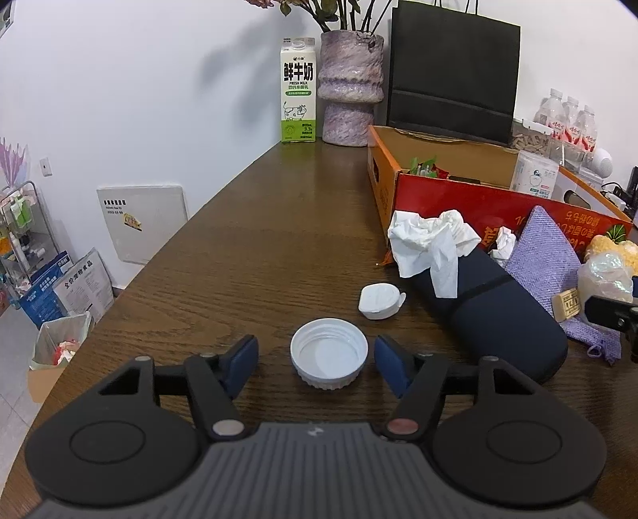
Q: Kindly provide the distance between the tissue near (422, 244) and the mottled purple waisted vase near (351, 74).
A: 17.5 inches.
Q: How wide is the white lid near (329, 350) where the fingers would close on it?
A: 1.6 inches.
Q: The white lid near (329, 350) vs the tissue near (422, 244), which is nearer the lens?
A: The white lid.
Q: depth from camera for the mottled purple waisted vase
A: 18.5 inches.
